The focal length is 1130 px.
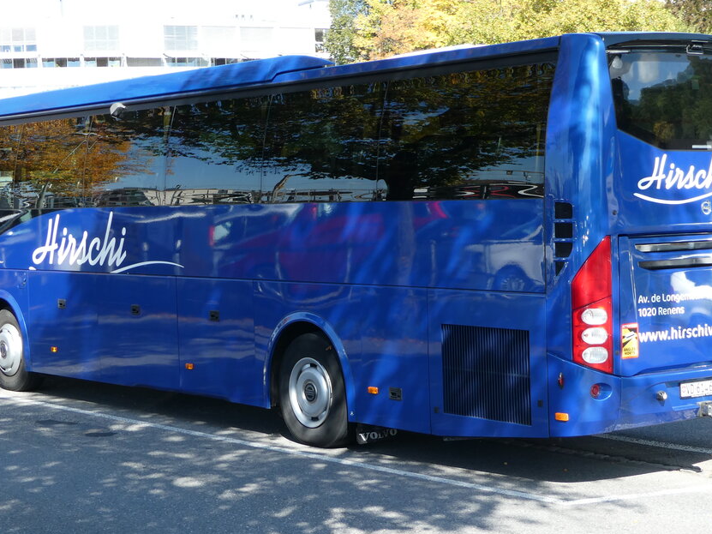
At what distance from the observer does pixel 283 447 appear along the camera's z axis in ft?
34.1

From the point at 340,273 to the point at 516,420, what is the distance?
219 centimetres

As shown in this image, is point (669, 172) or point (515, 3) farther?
point (515, 3)

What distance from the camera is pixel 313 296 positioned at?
10077 mm

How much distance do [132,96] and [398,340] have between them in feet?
15.1

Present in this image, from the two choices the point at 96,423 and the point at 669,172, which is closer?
the point at 669,172

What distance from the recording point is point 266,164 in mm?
10504

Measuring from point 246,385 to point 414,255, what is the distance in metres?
2.63

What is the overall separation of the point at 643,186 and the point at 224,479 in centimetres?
397

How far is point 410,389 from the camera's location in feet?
30.3

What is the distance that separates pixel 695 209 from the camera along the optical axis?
27.9ft

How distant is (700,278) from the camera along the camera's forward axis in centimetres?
854

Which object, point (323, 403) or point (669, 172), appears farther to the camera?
point (323, 403)

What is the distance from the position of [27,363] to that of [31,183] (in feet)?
7.32

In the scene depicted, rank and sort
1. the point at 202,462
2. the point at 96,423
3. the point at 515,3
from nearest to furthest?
the point at 202,462 → the point at 96,423 → the point at 515,3

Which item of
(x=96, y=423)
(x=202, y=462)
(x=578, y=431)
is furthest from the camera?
(x=96, y=423)

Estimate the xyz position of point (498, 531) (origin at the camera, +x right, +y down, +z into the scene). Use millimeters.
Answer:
(919, 1711, 7322)

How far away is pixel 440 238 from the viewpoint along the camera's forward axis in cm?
890

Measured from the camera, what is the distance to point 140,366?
40.1ft

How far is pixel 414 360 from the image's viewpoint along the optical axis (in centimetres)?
922

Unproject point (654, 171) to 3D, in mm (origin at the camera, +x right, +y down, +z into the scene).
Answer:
(2173, -693, 8267)

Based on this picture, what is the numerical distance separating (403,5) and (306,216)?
5020 cm

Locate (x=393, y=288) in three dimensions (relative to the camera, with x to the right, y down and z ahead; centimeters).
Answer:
(31, 18, 934)
